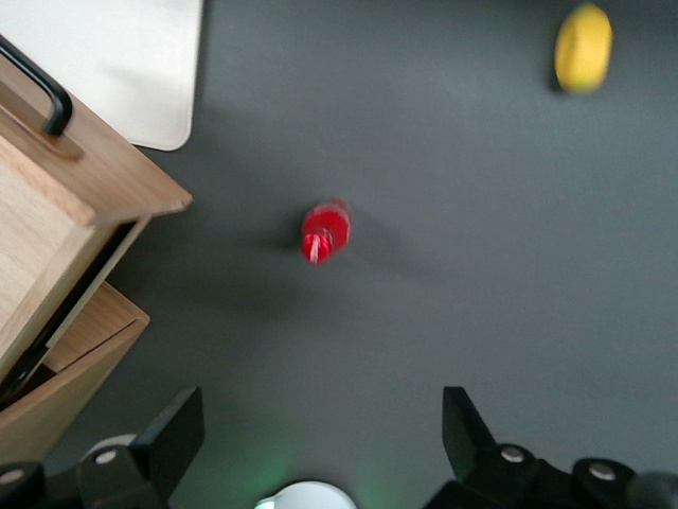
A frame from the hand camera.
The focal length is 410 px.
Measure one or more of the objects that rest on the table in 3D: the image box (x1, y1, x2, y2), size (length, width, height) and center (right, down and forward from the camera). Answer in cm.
- red bottle: [302, 198, 353, 264]; [4.6, 4.1, 19.9]; [-0.9, -3.5, 46.5] cm
- yellow lemon: [555, 3, 612, 93]; [8.8, 4.1, 7.4]; [26.9, -23.1, 45.9] cm

